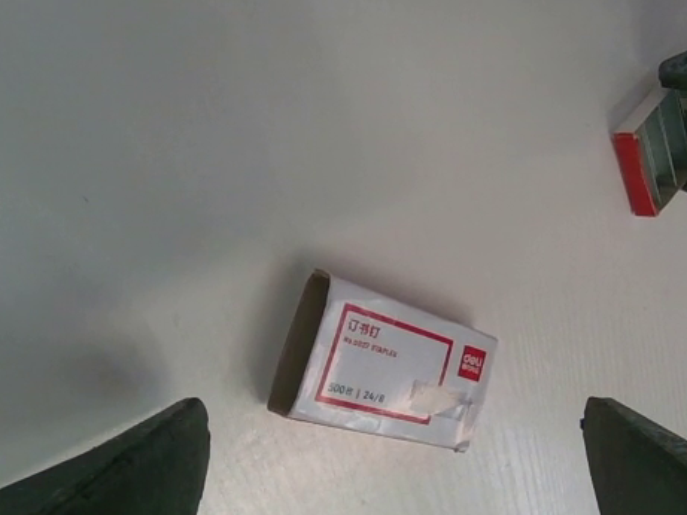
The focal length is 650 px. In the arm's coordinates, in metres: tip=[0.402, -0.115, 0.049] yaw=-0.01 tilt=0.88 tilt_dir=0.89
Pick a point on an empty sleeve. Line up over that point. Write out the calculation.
Empty sleeve: at (382, 366)
Where the gripper would land: (333, 384)
Gap right in the image: about 0.017 m
Gap up in the image: about 0.001 m
Image right, in the arm's axes = (cos(yaw), sin(yaw)) = (cos(-0.01), sin(-0.01)) = (1.000, -0.010)
Image up, in the arm's axes = (-sin(yaw), cos(yaw)) = (0.010, 1.000)
Move = gap right * image right + gap up * image up = 0.017 * (1.000, -0.010) + 0.001 * (0.010, 1.000) = (0.017, 0.001) m
Goal = tip + move = (0.402, -0.115) + (0.017, 0.001) = (0.419, -0.114) m
Length of the move = sqrt(0.017^2 + 0.001^2) = 0.017 m
Already lined up (within 0.02 m)? 0.017 < 0.02, so yes
